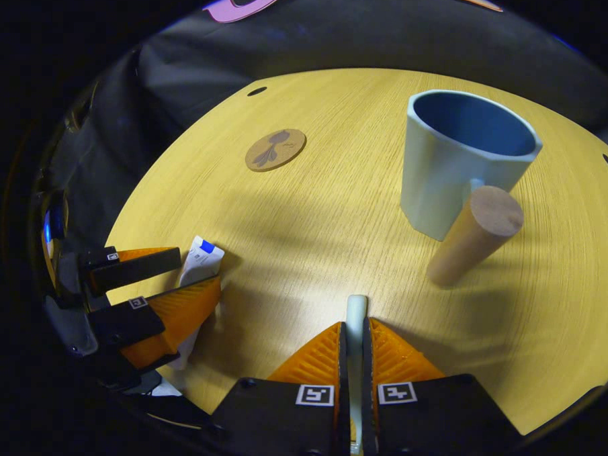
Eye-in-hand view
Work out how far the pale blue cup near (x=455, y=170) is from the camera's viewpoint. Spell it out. eight centimetres
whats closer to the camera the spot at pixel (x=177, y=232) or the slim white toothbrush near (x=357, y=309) the slim white toothbrush near (x=357, y=309)
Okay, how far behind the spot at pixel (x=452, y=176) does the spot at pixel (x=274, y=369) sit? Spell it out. six centimetres
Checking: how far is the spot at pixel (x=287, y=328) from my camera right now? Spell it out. fifteen centimetres
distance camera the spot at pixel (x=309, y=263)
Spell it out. seventeen centimetres
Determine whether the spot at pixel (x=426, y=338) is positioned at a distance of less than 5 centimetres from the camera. no
